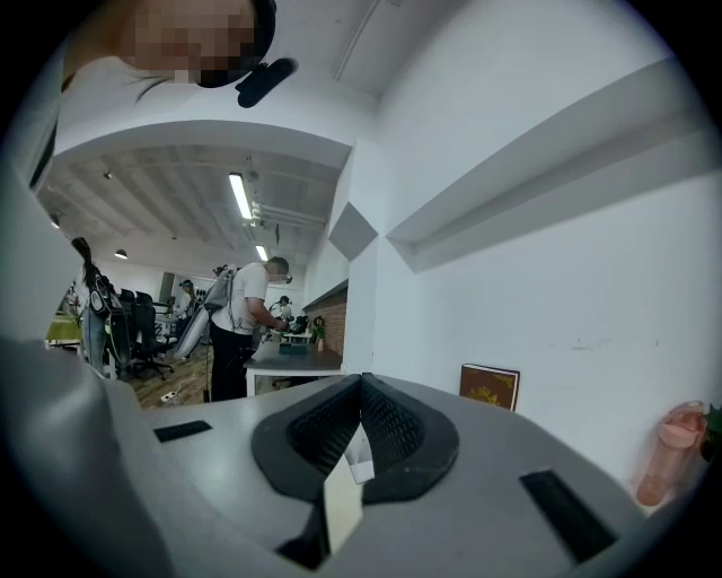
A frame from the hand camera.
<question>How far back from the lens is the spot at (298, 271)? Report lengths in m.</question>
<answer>roughly 5.551 m</answer>
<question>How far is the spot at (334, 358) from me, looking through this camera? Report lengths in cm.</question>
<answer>roughly 146.6 cm</answer>
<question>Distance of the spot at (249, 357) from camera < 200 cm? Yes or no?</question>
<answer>yes</answer>
